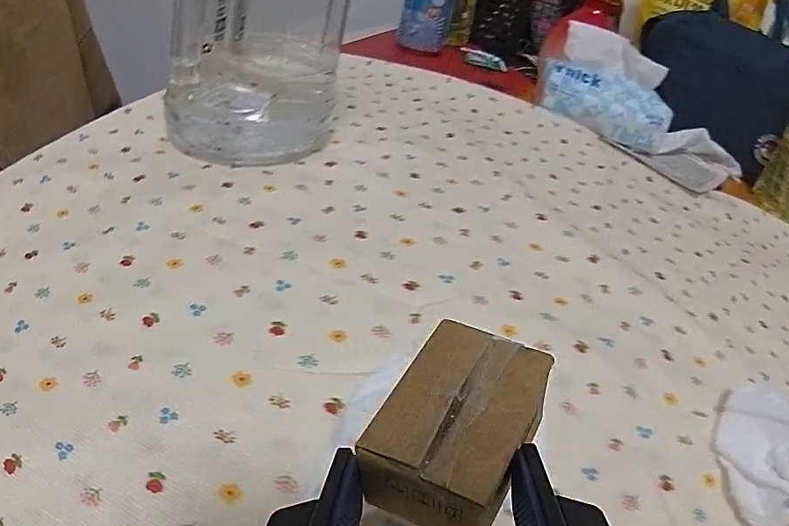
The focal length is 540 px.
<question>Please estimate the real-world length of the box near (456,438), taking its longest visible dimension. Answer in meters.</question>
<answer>About 0.049 m</answer>
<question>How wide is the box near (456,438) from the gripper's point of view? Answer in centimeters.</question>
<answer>About 3.1 cm</answer>
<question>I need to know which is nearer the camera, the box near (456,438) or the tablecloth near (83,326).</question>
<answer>The box</answer>
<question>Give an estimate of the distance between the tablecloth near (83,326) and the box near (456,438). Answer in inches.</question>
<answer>About 6.9 in</answer>
